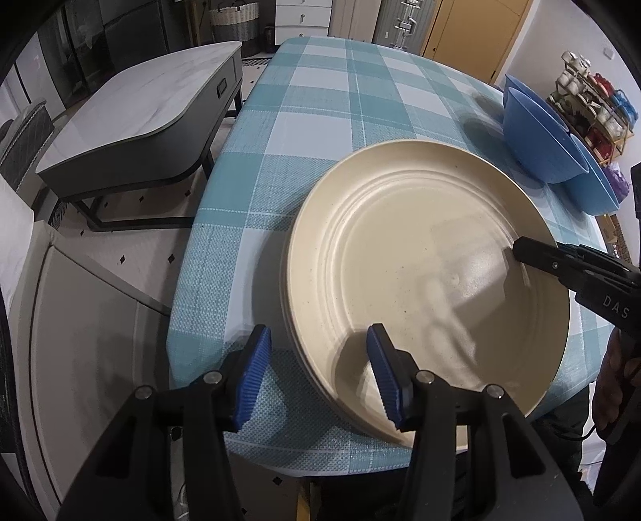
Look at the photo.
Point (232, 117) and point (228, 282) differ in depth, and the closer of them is point (228, 282).
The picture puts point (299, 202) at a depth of 168 mm.
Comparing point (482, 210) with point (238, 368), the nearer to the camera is point (238, 368).
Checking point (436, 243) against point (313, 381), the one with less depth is point (313, 381).
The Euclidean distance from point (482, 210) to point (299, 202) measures 144 mm.
